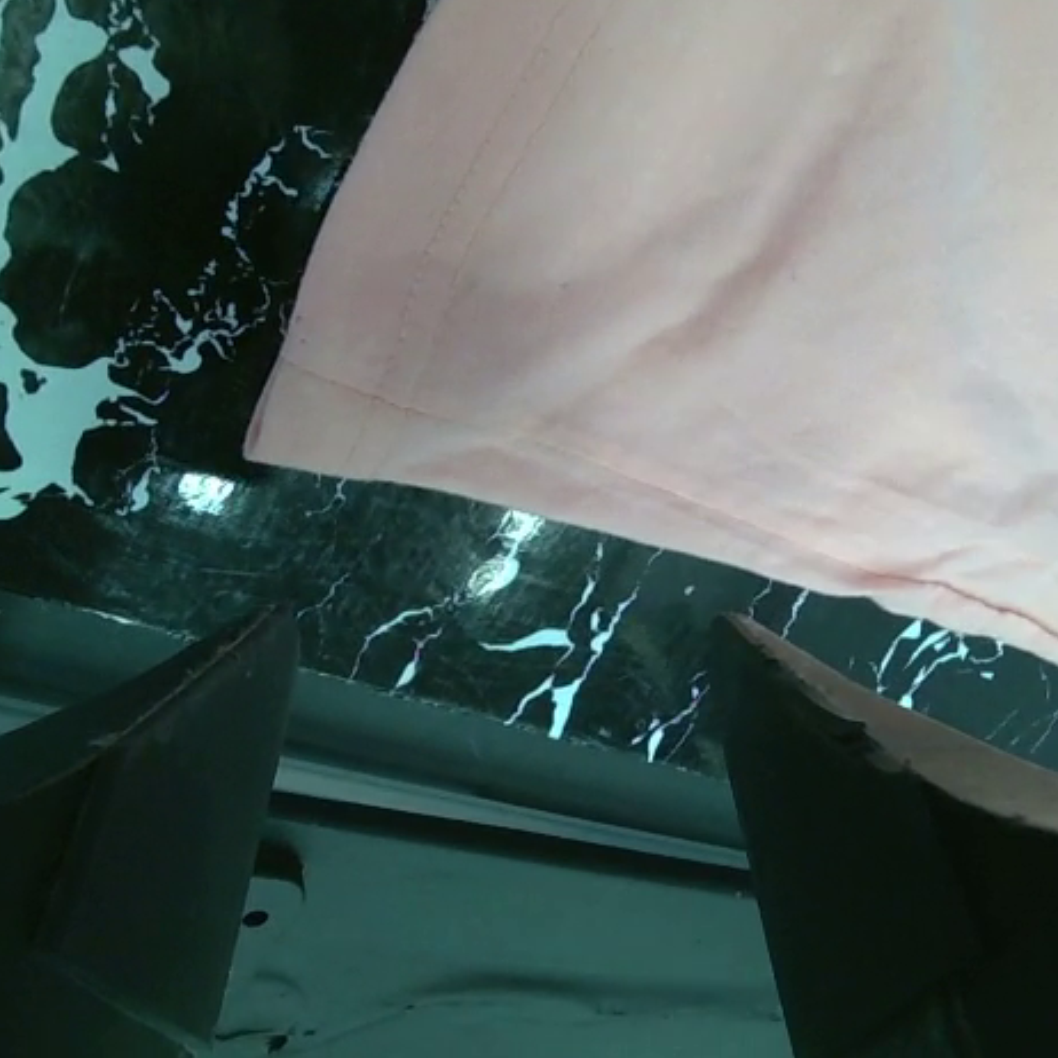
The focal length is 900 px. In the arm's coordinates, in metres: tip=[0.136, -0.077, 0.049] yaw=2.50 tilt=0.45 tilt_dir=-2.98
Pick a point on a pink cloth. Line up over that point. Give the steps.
Pink cloth: at (825, 275)
Spot straight below the gripper: (435, 511)
Error right in the picture ~ 0.081 m
Error up in the picture ~ 0.045 m
Picture right, in the arm's axes = (cos(yaw), sin(yaw)) = (cos(2.50), sin(2.50)) = (-0.801, 0.598)
Picture up, in the arm's axes = (-sin(yaw), cos(yaw)) = (-0.598, -0.801)
Move = error right * picture right + error up * picture up = 0.081 * (-0.801, 0.598) + 0.045 * (-0.598, -0.801) = (-0.092, 0.012) m
Goal = tip + move = (0.136, -0.077) + (-0.092, 0.012) = (0.044, -0.065) m
Length of the move = sqrt((-0.092)**2 + 0.012**2) = 0.093 m
Lined up already (within 0.02 m)? 0.093 >= 0.02, so no
